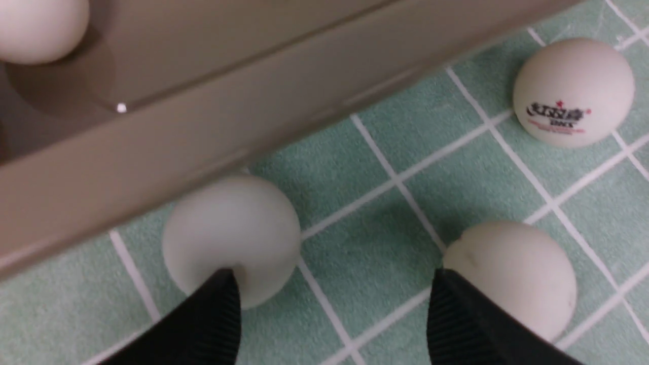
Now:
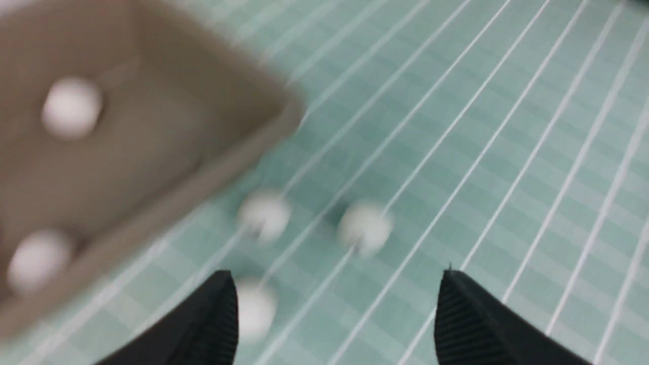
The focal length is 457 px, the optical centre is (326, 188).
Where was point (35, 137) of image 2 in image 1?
out of view
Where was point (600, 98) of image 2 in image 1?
out of view
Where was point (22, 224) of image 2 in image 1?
out of view
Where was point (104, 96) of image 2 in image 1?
out of view
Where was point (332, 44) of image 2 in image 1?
out of view
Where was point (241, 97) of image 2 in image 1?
out of view
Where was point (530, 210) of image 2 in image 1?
out of view
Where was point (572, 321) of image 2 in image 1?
out of view
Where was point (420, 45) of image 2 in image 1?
out of view
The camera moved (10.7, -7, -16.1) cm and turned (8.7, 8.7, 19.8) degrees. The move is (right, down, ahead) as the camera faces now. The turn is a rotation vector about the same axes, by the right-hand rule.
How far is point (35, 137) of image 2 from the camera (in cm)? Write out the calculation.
Same point in image 1: out of view, so can't triangulate
Depth ≈ 39.0 cm
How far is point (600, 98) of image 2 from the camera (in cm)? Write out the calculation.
Same point in image 1: out of view, so can't triangulate
Depth ≈ 53.1 cm
